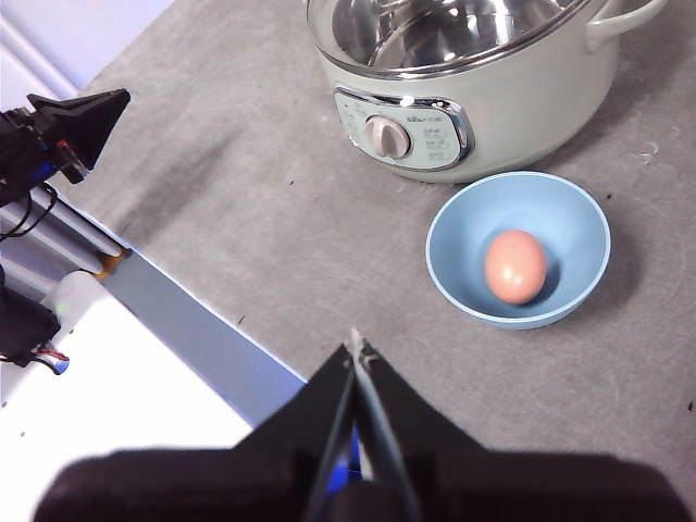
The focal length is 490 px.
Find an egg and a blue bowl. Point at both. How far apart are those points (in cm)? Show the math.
Egg: pixel (516, 260), depth ≈ 34.7 cm
Blue bowl: pixel (539, 203), depth ≈ 37.3 cm
Gap across the image ≈ 5.0 cm
Depth gap = 37.3 - 34.7 = 2.6 cm
Straight-line distance = √(gap across the image² + depth gap²) = √(5.0² + 2.6²) = 5.6 cm
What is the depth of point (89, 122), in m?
0.436
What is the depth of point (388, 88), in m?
0.356
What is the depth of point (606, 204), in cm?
39.0
